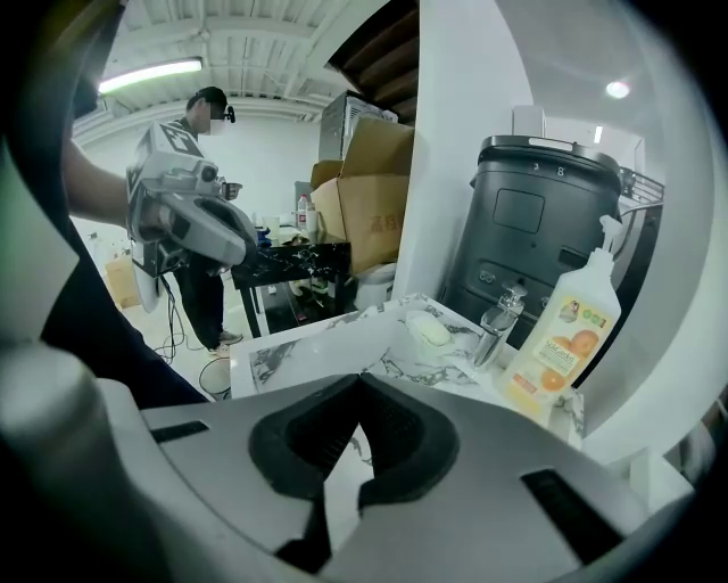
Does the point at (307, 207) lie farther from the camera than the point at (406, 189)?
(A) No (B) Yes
B

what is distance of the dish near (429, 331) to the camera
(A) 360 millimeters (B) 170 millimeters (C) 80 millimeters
A

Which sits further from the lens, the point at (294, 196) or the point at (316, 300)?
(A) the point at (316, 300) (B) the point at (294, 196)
B

